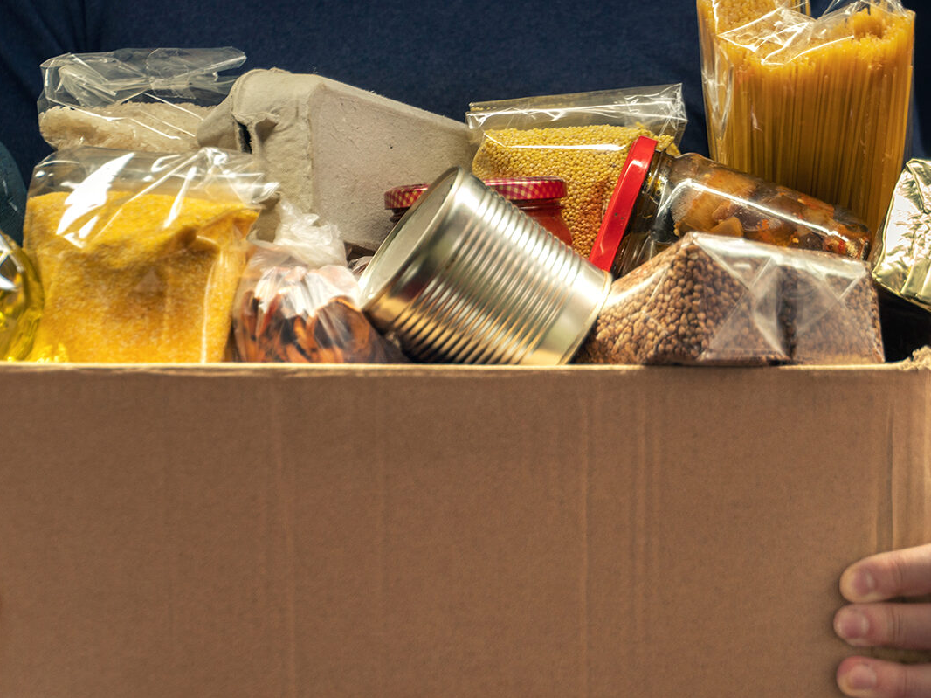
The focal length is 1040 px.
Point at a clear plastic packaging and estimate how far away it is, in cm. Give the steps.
Position in the image: (740, 308)
Edges: (600, 312), (875, 305)
Size in the image = √((875 − 600)² + (312 − 305)²) = 275 px
Real size ≈ 9.7 cm
Depth = focal length × real size / size in the image = 1040 × 9.7 / 275 = 36.7 cm
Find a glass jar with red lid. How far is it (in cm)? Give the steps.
Position in the image: (713, 208)
Edges: (610, 204), (872, 234)
Size in the image = √((872 − 610)² + (234 − 204)²) = 264 px
Real size ≈ 11.7 cm
Depth = focal length × real size / size in the image = 1040 × 11.7 / 264 = 46.1 cm
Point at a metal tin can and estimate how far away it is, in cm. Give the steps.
Position in the image: (479, 281)
Edges: (375, 255), (596, 314)
Size in the image = √((596 − 375)² + (314 − 255)²) = 229 px
Real size ≈ 8.4 cm
Depth = focal length × real size / size in the image = 1040 × 8.4 / 229 = 38.1 cm
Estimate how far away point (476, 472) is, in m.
0.36
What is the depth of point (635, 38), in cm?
65.5
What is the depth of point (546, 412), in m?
0.35
